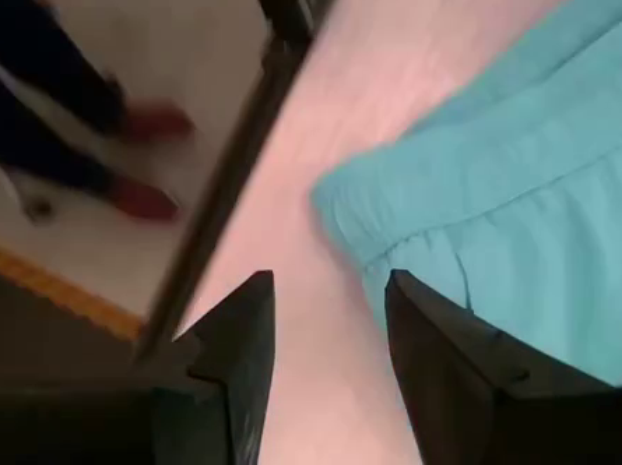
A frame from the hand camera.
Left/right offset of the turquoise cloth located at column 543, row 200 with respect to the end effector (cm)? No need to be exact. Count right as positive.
+11
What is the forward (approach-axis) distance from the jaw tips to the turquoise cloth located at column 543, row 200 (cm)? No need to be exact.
11
